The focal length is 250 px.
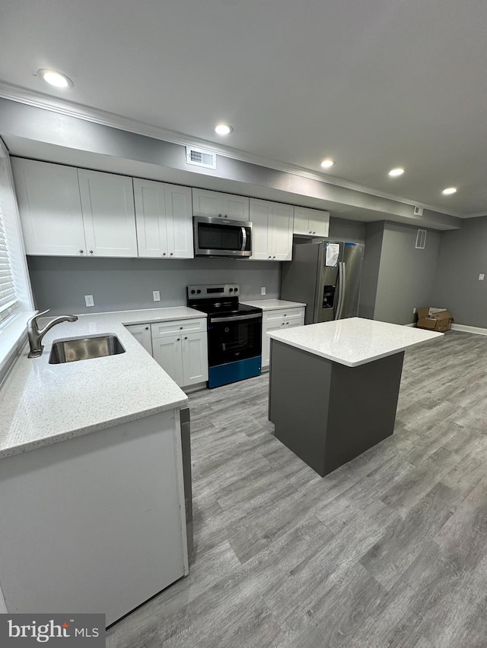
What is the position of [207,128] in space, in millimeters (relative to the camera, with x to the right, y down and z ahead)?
(-303, -1638, 2115)

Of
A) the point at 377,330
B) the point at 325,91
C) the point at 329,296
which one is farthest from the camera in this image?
the point at 329,296

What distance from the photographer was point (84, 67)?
57.5 inches

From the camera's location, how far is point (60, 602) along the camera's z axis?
0.91 meters

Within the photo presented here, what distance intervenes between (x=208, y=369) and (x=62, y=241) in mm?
1895

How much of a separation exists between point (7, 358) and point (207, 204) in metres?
2.37

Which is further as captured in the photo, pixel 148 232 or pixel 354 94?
pixel 148 232

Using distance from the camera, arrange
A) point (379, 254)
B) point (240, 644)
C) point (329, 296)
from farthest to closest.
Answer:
point (379, 254), point (329, 296), point (240, 644)

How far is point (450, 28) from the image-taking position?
4.03ft

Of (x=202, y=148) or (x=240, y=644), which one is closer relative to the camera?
(x=240, y=644)

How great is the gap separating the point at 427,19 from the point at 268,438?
8.87ft

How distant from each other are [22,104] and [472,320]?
25.7 feet

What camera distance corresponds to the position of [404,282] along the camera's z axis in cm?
551

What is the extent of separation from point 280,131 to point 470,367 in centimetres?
415

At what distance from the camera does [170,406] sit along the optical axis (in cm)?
97

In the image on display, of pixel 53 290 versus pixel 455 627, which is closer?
pixel 455 627

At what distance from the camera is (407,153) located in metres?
2.54

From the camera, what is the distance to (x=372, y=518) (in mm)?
1508

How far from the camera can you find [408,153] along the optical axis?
2.56m

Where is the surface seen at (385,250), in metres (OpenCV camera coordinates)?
(2.78, -1.45, 4.95)

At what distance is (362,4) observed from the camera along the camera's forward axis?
112cm

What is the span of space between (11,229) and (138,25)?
65.8 inches

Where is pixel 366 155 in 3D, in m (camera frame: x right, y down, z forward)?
(1.26, -1.73, 2.59)
